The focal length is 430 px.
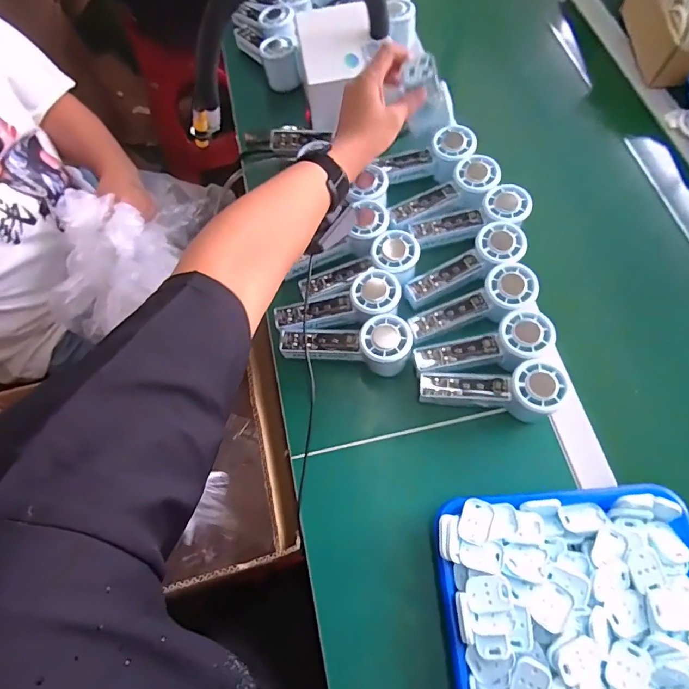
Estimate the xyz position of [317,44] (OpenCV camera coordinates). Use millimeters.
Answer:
(-38, -419, 604)

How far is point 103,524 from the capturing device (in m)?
0.152

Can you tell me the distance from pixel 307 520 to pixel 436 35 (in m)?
1.509

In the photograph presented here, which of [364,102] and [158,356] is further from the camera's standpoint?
[364,102]

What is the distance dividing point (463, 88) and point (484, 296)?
127.7 cm

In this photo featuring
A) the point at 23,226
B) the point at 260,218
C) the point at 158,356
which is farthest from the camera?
the point at 23,226

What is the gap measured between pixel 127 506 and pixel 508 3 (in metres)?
1.638

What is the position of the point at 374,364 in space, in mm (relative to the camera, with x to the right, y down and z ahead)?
(35, 24, 515)

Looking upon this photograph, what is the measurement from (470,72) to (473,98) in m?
0.082

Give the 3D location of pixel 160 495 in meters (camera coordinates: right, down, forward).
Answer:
(-0.079, 0.065, 0.185)

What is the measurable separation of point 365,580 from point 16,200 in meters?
0.671

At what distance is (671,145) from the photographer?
0.649m

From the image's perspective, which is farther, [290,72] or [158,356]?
[290,72]

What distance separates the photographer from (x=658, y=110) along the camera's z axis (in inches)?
26.15

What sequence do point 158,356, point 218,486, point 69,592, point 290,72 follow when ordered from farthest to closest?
1. point 290,72
2. point 218,486
3. point 158,356
4. point 69,592

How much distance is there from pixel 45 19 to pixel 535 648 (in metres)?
1.780

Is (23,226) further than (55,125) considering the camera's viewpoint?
No

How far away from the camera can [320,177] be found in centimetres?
42.4

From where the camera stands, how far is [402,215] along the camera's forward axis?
1.879 ft

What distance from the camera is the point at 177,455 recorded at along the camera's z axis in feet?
0.677

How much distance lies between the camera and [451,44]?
139.3 cm

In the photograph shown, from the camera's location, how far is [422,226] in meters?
0.563

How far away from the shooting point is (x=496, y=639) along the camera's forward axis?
38.5cm
